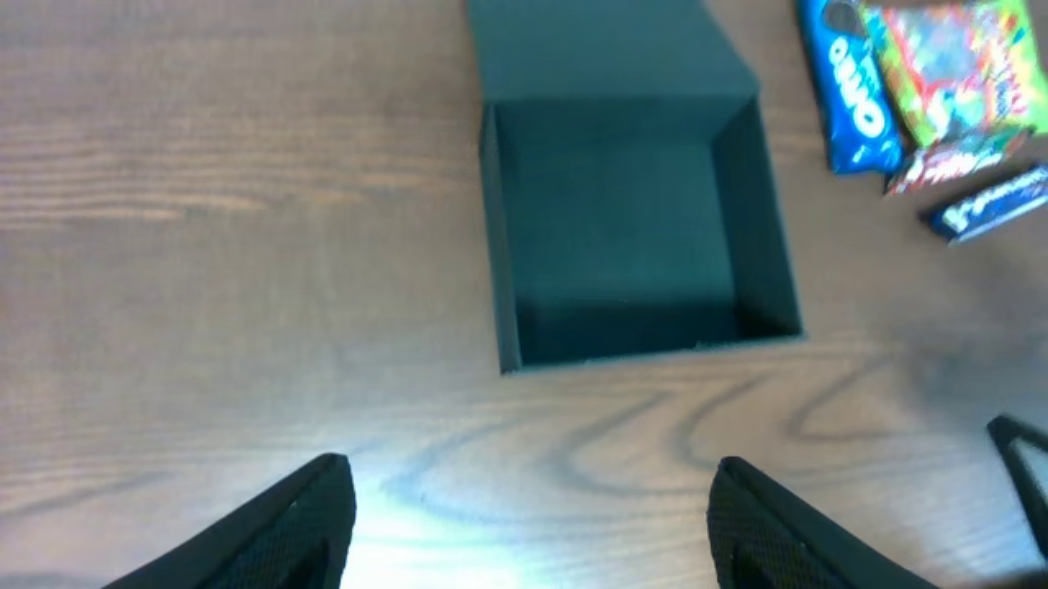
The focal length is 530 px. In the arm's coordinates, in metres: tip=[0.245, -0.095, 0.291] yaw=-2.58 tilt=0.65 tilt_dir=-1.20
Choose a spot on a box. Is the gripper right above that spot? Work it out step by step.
Box: at (639, 242)
Going straight down, the gripper lands at: (466, 415)
Gap right in the picture ≈ 0.136 m
Gap up in the picture ≈ 0.139 m
Picture right, in the arm's axes = (cos(yaw), sin(yaw)) = (cos(-2.58), sin(-2.58)) = (-0.846, -0.533)
Picture up, in the arm's axes = (-sin(yaw), cos(yaw)) = (0.533, -0.846)
Move = gap right * picture right + gap up * picture up = 0.136 * (-0.846, -0.533) + 0.139 * (0.533, -0.846) = (-0.041, -0.190) m
Target = tip + move = (0.245, -0.095) + (-0.041, -0.190) = (0.204, -0.285) m
Distance to move = sqrt((-0.041)^2 + (-0.190)^2) = 0.194 m
Lined up (within 0.02 m)? 0.194 >= 0.02, so no
